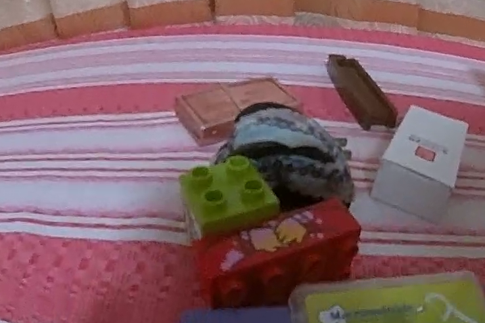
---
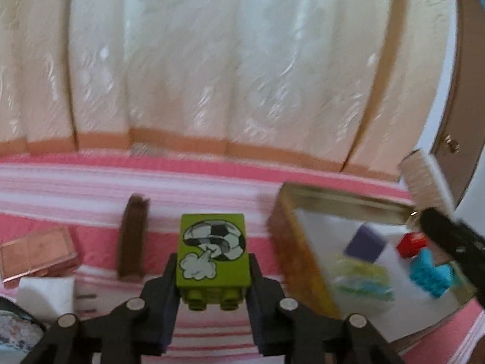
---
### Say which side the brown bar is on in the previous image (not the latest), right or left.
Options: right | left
right

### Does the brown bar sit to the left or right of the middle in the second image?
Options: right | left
left

